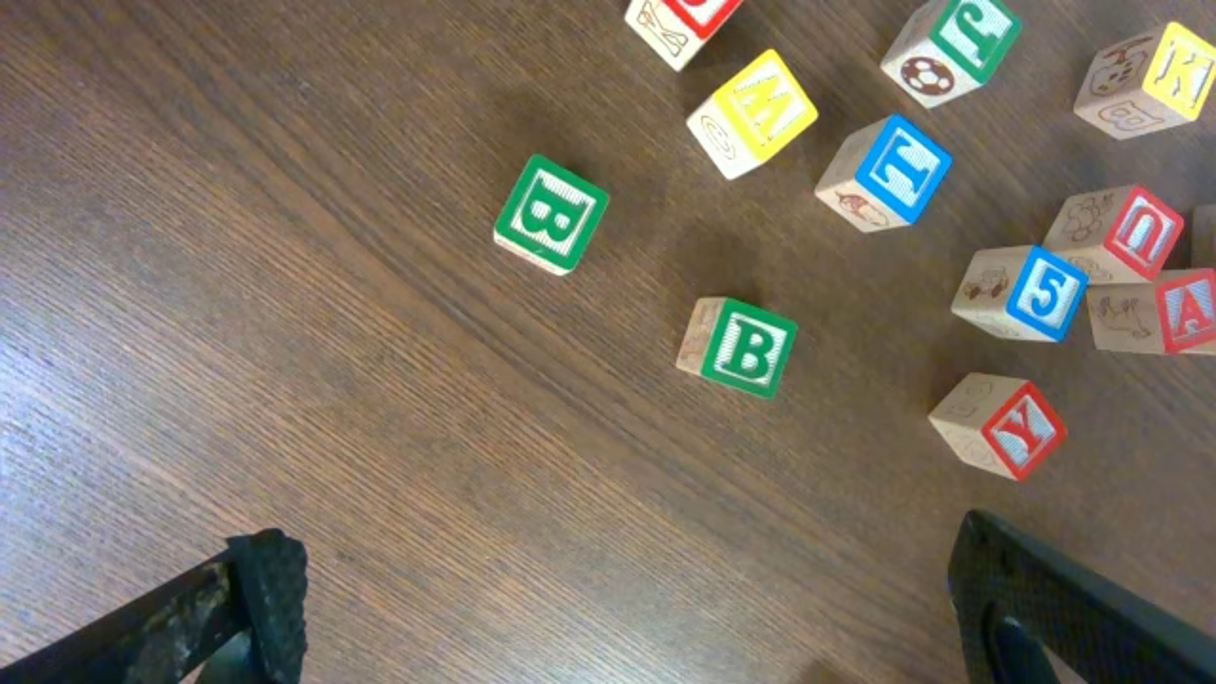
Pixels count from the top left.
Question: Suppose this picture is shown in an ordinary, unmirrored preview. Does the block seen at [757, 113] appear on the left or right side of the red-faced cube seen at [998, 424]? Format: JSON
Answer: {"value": "left"}

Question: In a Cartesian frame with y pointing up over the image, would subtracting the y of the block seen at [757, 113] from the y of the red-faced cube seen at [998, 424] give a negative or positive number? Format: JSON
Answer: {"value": "negative"}

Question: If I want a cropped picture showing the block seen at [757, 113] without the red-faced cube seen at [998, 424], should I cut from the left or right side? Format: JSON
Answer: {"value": "right"}

